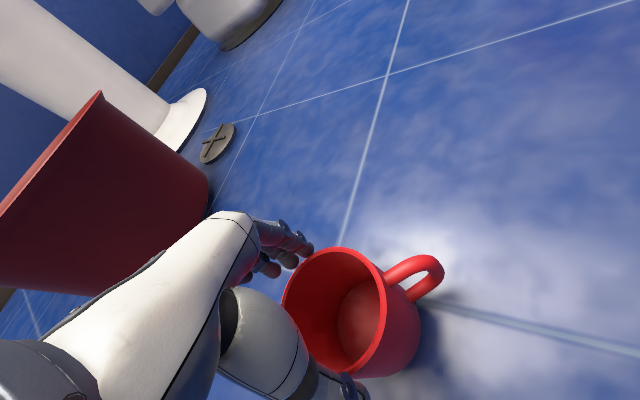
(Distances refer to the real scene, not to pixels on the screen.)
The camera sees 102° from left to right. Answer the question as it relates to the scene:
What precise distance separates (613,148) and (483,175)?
88 mm

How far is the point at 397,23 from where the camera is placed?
0.461 meters

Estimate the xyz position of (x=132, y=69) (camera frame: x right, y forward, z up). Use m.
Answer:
(-1.072, 1.493, 0.746)

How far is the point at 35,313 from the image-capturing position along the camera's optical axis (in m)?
0.823

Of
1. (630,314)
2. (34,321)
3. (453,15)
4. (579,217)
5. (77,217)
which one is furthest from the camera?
(34,321)

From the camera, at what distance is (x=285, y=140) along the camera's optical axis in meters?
0.482

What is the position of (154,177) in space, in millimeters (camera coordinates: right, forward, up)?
(-269, 425, 37)

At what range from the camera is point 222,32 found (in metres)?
1.019

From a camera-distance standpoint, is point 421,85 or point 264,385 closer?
point 264,385

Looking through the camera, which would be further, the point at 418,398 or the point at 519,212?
the point at 519,212

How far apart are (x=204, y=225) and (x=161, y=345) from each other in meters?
0.060

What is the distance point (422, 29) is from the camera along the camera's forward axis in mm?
412

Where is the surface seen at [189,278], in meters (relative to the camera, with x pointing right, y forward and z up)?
(-0.041, 0.083, -0.025)

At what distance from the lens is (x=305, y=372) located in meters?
0.104

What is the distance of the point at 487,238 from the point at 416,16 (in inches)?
15.92

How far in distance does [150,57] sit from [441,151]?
6.216 feet

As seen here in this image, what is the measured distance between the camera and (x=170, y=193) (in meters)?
0.442

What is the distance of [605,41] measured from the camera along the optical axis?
0.808 ft

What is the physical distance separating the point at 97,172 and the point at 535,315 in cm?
50.2

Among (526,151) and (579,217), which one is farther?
(526,151)

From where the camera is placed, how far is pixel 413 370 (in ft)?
0.679

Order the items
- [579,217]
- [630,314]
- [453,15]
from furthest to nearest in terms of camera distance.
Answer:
[453,15] → [579,217] → [630,314]

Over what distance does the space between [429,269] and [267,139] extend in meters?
0.425
